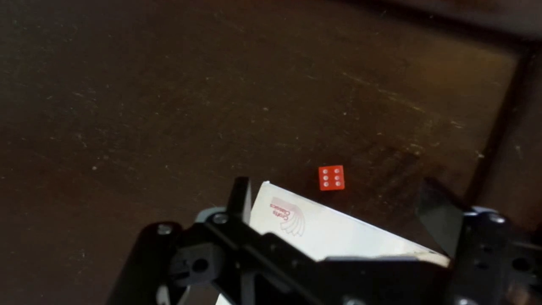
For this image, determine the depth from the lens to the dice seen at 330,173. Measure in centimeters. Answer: Depth: 19.3 centimeters.
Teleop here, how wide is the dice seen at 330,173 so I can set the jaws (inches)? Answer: The dice seen at 330,173: about 0.6 inches.
